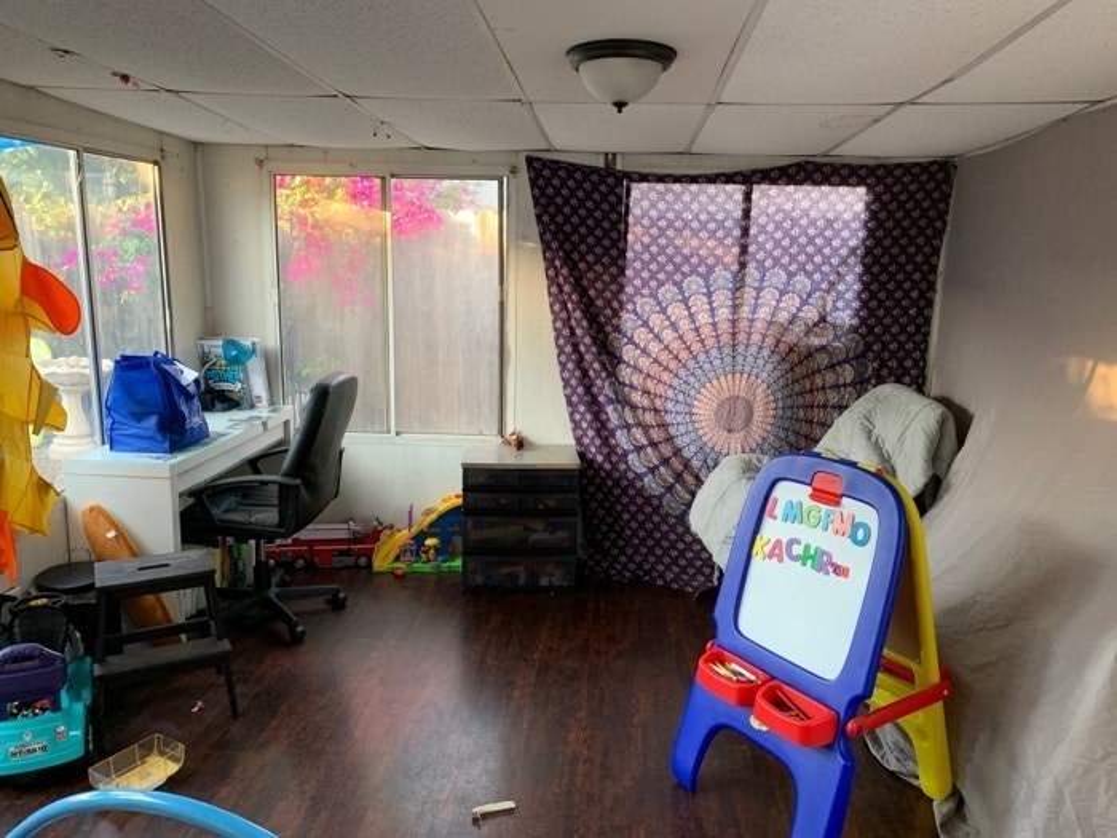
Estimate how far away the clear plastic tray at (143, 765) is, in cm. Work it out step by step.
Opposite edges: (93, 788), (181, 742)
True size ≈ 30.9 cm
Apparent size = sqrt((181 - 93)^2 + (788 - 742)^2) = 99 px
Focal length ≈ 810 px
Distance from the camera = focal length * true size / apparent size = 810 * 30.9 / 99 = 252.8 cm
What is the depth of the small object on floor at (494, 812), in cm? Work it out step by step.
Opposite edges: (471, 817), (516, 802)
True size ≈ 13.7 cm
Apparent size = sqrt((516 - 471)^2 + (817 - 802)^2) = 47 px
Distance from the camera = focal length * true size / apparent size = 810 * 13.7 / 47 = 236.1 cm
